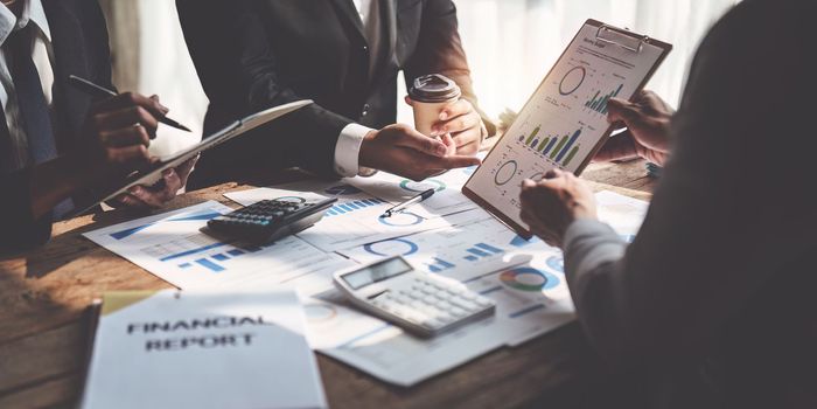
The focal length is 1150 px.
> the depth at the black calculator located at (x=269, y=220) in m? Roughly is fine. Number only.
1.2
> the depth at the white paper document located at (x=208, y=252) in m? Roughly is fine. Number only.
1.2
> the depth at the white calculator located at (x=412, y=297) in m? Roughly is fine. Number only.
1.1
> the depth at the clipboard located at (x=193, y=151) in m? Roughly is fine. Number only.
1.2
